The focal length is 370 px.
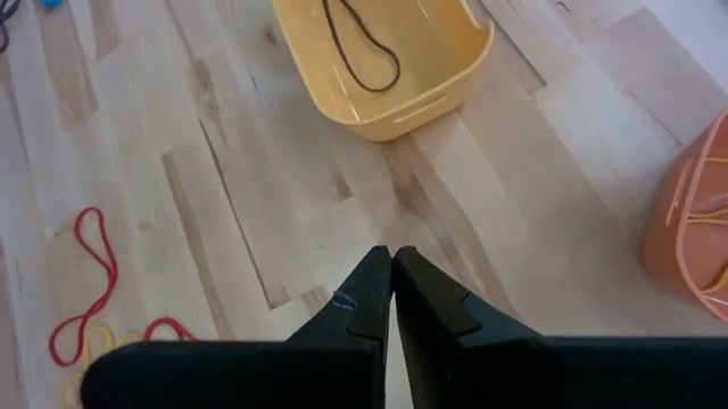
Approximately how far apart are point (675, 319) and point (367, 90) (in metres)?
0.226

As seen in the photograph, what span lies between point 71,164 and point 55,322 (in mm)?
136

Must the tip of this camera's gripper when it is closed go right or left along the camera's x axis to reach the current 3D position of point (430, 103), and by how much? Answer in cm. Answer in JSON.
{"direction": "right", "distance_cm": 2.8}

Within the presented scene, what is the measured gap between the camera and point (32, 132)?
1.150 ft

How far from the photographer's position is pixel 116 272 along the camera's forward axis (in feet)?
0.964

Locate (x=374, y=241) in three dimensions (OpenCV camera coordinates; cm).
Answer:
(0.8, 2.7, 24.5)

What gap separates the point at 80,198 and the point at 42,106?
11.4cm

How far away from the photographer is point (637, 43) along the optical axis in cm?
22.6

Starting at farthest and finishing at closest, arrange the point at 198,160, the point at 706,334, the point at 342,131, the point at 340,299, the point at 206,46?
the point at 206,46
the point at 198,160
the point at 342,131
the point at 706,334
the point at 340,299

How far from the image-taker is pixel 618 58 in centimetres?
22.7

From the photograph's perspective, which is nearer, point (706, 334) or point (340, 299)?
point (340, 299)

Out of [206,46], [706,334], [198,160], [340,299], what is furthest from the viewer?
[206,46]

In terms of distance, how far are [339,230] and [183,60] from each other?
20.9 centimetres

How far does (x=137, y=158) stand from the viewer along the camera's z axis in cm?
31.1

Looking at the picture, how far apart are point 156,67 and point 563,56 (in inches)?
12.79

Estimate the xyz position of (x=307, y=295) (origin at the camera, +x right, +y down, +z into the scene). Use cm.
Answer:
(-3.7, 6.4, 25.0)

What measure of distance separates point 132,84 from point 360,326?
0.359 meters

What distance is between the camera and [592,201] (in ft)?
0.708

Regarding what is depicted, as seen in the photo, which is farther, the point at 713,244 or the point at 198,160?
the point at 198,160

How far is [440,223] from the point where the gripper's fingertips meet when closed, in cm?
13.3

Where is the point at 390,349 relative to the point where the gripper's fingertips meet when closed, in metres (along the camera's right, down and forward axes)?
(0.007, 0.073, 0.120)

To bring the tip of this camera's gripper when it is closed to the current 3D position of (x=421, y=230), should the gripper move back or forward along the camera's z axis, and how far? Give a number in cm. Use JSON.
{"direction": "forward", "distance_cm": 13.0}

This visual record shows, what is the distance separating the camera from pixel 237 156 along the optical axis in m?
0.286

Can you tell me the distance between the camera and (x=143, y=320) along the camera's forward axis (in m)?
0.279

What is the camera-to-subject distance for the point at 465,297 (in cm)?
7.4

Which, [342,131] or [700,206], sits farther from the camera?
[342,131]

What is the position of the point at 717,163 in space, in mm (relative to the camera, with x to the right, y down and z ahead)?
(190, -20, 196)
